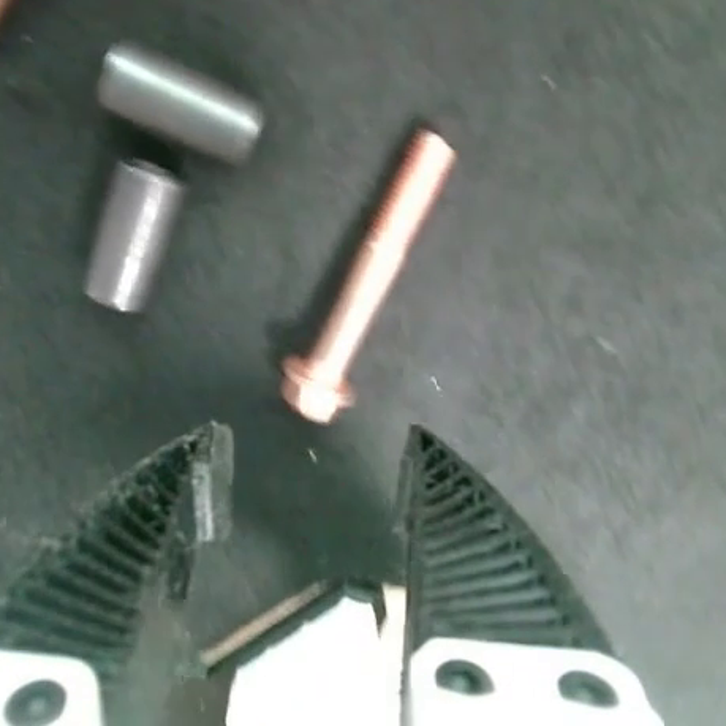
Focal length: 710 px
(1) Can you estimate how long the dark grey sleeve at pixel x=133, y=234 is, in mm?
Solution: 36 millimetres
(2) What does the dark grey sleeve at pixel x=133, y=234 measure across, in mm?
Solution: 17 millimetres
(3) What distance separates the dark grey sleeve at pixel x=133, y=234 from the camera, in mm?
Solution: 173 millimetres
